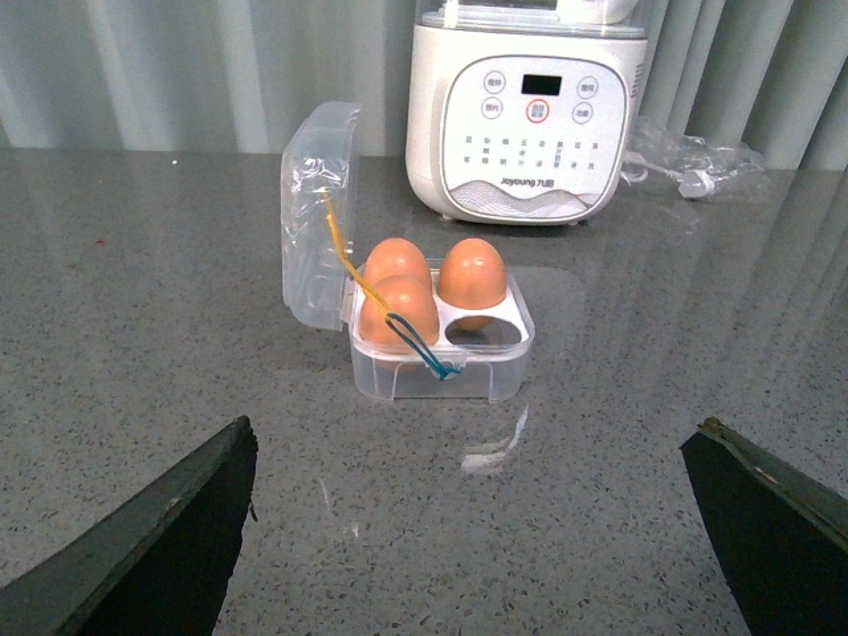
Numbering the items starting from the image's right edge, which gets number 1, the lid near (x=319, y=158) or the egg near (x=472, y=274)?
A) the lid
B) the egg
B

To move the view from the egg near (x=472, y=274) over to the lid, should the frame pan right or left?
A) left
B) right
A

If the photo were read like a map with north at the top, which of the egg near (x=472, y=274) or the lid would be further north?
A) the egg
B) the lid
B

